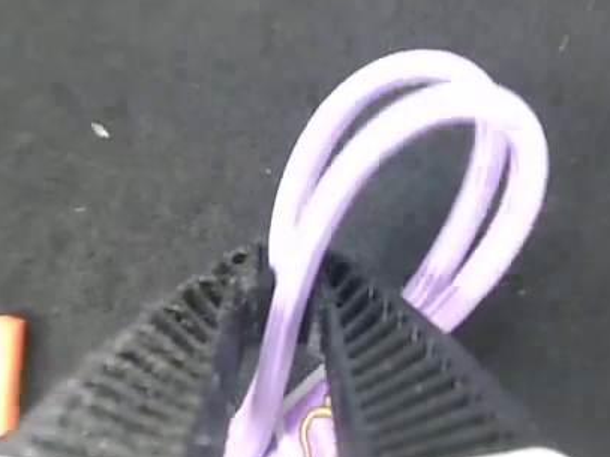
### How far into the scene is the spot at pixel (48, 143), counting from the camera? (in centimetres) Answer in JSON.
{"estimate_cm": 15.8}

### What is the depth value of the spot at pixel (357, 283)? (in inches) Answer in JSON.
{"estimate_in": 4.8}

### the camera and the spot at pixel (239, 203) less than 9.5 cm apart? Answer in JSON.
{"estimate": false}

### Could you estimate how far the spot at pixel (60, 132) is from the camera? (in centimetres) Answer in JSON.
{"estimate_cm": 15.8}

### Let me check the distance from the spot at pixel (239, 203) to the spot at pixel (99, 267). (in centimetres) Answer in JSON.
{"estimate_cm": 3.5}

